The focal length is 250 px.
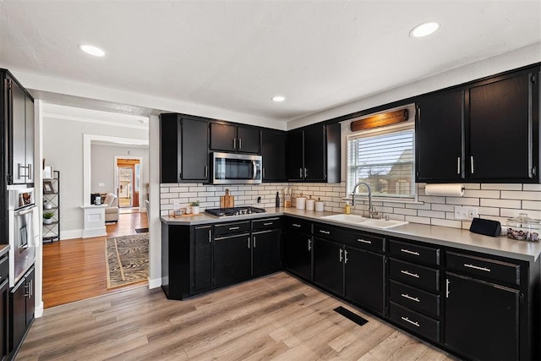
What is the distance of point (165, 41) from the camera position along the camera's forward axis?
1802mm

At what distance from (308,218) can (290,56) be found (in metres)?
1.99

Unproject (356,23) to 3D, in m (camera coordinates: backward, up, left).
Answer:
(-1.60, 1.02, -0.55)

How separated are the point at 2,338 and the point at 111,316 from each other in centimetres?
91

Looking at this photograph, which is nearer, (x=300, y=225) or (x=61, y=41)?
(x=61, y=41)

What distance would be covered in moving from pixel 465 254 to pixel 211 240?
8.30ft

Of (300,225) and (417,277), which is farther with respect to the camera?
(300,225)

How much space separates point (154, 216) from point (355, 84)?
2.93 m

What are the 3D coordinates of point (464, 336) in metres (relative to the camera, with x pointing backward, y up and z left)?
(-1.91, -1.20, -1.50)

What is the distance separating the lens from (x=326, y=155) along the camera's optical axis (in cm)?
353

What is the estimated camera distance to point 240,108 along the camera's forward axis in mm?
3568

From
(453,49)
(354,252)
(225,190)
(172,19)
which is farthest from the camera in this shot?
(225,190)

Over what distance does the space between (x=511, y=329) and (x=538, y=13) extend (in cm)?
205

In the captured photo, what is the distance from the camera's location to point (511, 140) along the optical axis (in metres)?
1.91

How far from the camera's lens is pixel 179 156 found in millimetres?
3139

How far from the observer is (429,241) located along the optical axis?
6.89 feet

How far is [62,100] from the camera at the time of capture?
2662 millimetres

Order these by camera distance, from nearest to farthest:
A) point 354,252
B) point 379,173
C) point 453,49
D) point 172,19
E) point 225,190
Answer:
1. point 172,19
2. point 453,49
3. point 354,252
4. point 379,173
5. point 225,190

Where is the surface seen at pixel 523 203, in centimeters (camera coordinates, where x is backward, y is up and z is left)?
(-206, -19, -210)

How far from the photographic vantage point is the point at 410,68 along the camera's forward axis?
7.45ft

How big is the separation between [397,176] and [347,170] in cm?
72

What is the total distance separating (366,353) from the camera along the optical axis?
203 cm

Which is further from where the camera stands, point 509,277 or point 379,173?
point 379,173
